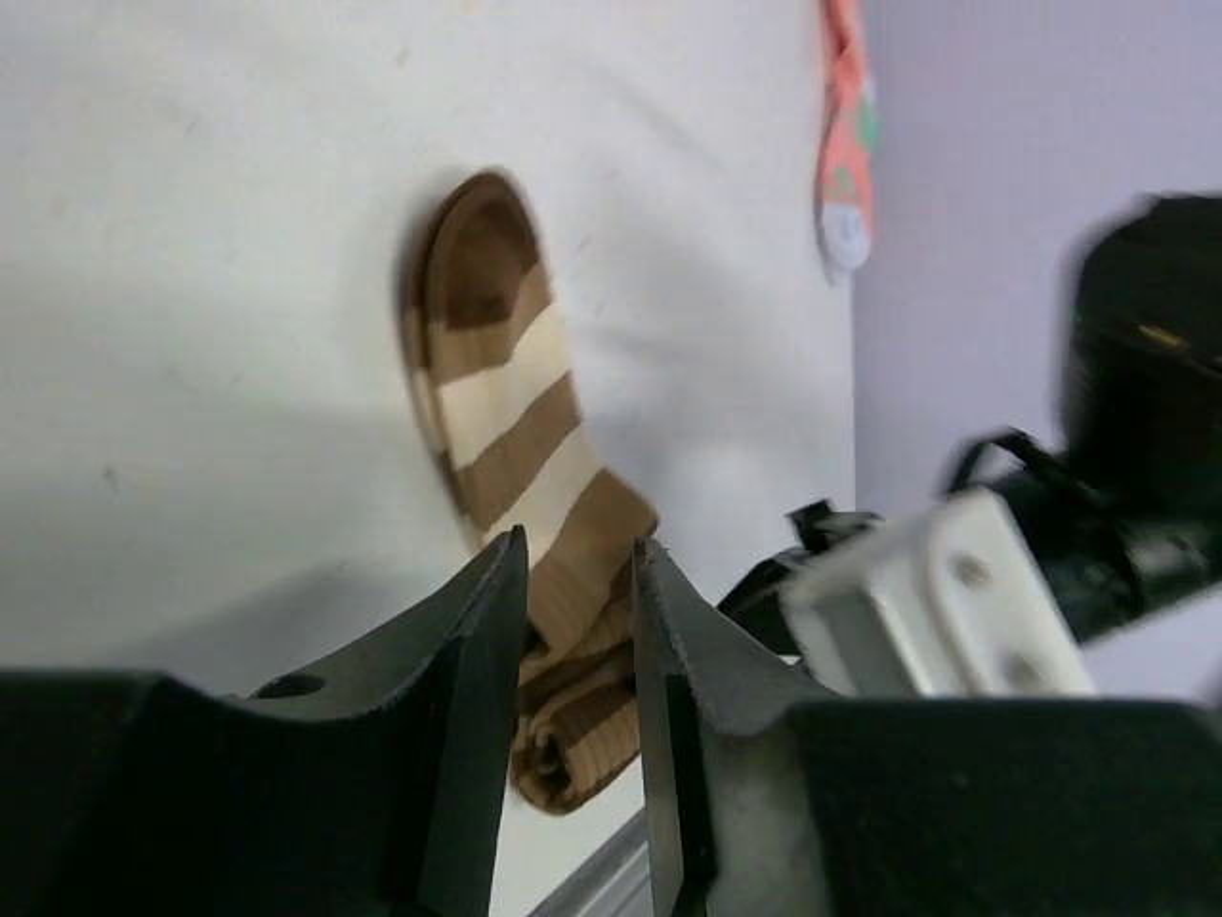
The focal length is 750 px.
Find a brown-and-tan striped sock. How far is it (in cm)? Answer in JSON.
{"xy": [485, 344], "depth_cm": 22.6}
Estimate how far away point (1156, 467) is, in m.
0.179
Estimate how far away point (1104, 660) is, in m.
0.672
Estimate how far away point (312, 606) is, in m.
0.187
